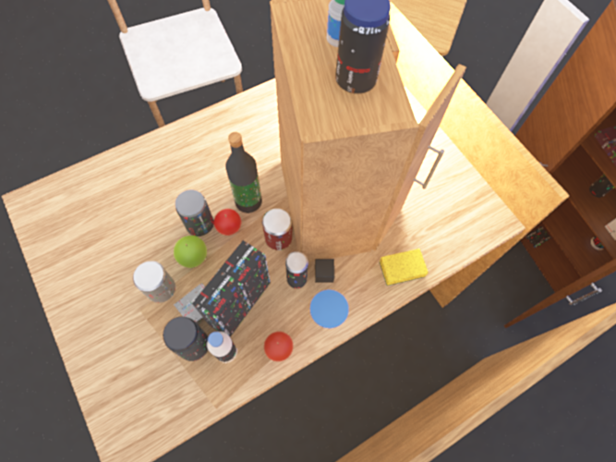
closer: the jar at pixel (x=194, y=212) or pixel (x=55, y=413): the jar at pixel (x=194, y=212)
camera distance pixel (x=320, y=292) minus pixel (x=214, y=306): 225 millimetres
farther object (pixel (x=320, y=445) | pixel (x=249, y=206)): pixel (x=320, y=445)
true distance the can at pixel (x=154, y=281) to the sponge at pixel (x=403, y=267): 608 millimetres
